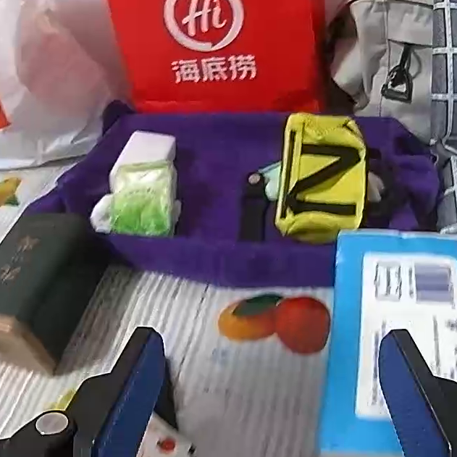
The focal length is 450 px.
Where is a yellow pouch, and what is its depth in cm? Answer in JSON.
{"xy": [325, 153], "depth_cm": 36.6}
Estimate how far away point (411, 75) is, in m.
0.432
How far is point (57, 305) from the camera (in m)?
0.303
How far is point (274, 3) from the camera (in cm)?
40.7
